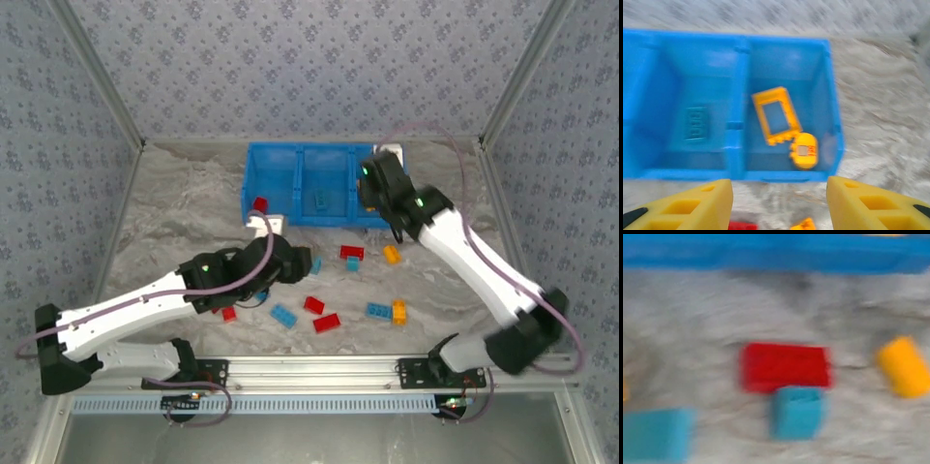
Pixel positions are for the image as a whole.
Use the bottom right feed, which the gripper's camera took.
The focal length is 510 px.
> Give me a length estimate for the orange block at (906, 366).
49 mm.
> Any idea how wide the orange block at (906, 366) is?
33 mm.
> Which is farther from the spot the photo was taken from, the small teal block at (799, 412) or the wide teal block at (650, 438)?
The small teal block.
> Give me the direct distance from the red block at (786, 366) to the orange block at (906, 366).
100 mm.
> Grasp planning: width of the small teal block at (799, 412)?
36 mm.
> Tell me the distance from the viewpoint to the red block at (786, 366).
358 mm.
